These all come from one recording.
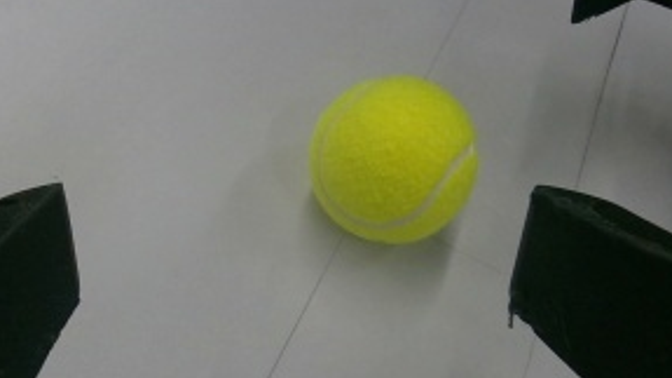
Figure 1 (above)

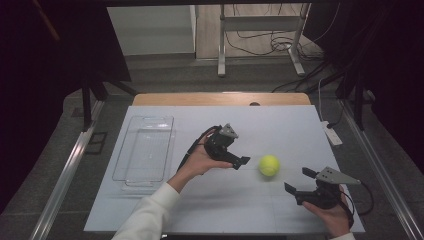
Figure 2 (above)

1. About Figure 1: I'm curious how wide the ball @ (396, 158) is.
About 63 millimeters
